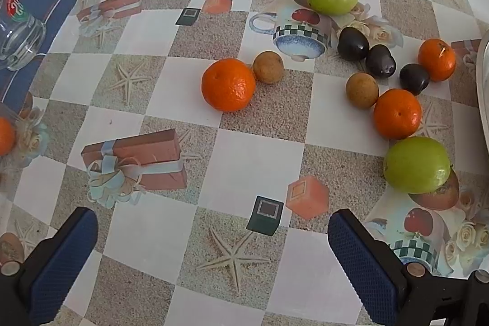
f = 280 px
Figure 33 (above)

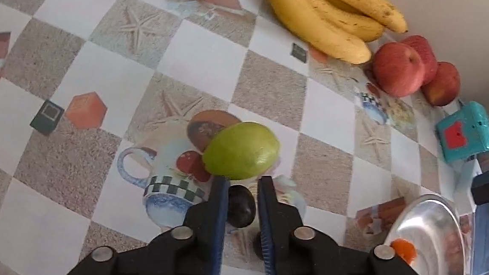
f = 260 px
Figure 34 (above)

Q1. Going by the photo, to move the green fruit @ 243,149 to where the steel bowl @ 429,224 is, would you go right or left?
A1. right

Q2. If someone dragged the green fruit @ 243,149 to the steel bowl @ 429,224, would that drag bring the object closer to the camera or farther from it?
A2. farther

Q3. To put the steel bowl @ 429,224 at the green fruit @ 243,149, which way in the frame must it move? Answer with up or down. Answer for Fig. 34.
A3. up

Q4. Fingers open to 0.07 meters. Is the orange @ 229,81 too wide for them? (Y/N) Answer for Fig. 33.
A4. N.

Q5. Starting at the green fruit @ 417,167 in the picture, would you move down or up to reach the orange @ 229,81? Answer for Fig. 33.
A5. up

